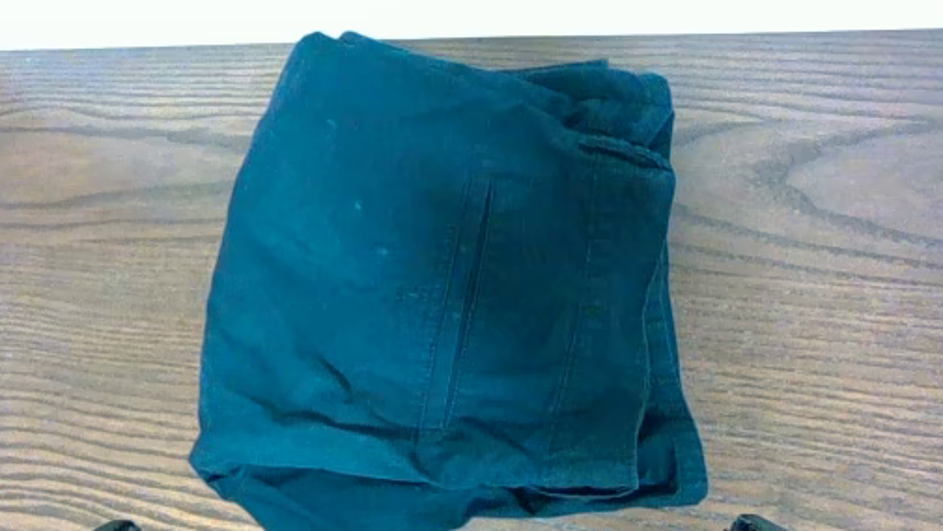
Input: Confirm or deny: the navy garment near (439,354) is wider than 14 cm.
Output: Yes
Input: depth of the navy garment near (439,354)
I need it in centimetres.
Output: Around 31.8 cm.
